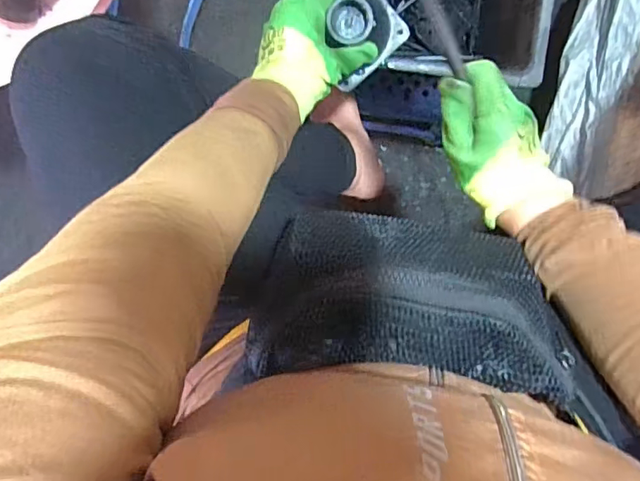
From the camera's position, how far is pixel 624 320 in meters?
0.320

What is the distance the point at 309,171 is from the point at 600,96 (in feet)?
1.524

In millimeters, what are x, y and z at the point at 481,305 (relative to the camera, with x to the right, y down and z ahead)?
(87, 35, 274)

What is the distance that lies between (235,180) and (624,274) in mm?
262

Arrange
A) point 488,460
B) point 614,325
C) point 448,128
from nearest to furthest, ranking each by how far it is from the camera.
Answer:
point 488,460
point 614,325
point 448,128

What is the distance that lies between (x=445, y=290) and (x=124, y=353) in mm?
164

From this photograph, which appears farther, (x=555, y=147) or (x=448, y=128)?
(x=555, y=147)

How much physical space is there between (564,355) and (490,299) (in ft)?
0.196

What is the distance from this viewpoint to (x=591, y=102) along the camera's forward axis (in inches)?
30.14

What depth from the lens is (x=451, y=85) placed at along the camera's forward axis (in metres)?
0.368

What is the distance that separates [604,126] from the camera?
734mm

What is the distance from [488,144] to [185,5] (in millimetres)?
743

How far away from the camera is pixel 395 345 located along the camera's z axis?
27.9cm

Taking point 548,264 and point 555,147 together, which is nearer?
point 548,264

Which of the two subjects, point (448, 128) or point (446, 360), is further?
point (448, 128)

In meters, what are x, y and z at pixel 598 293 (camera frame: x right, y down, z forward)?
(0.182, 0.034, 0.332)

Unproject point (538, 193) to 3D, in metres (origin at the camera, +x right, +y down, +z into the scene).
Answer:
(0.169, -0.036, 0.391)

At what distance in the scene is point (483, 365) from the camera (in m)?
0.290

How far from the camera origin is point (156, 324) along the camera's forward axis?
0.724ft

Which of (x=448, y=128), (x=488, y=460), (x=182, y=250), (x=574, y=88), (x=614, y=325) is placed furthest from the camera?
(x=574, y=88)

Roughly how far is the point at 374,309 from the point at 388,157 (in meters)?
0.799

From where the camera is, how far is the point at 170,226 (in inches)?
11.03

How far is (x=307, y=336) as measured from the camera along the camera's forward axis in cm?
28.9
